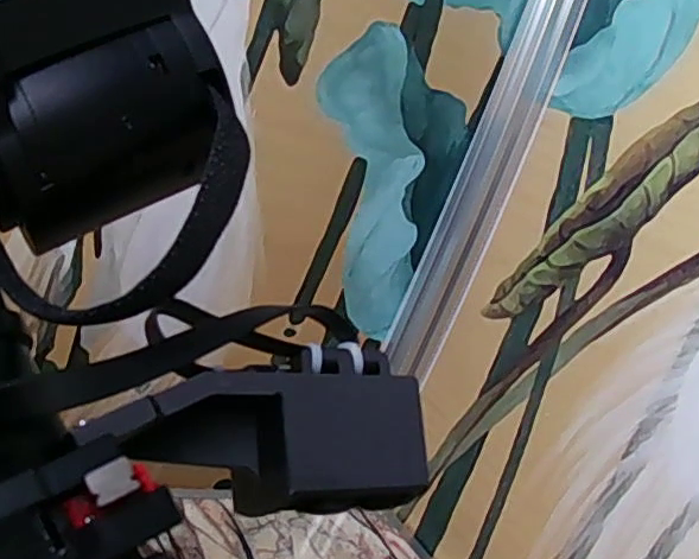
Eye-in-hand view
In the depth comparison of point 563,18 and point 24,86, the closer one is point 24,86.
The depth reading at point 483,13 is 62.4 centimetres.
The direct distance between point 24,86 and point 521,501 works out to 53.0 centimetres.
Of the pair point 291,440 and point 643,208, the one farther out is point 643,208.
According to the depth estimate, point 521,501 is 60.2 centimetres from the camera.
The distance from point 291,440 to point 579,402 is 43.9 centimetres.
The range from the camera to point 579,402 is 58.1 centimetres.
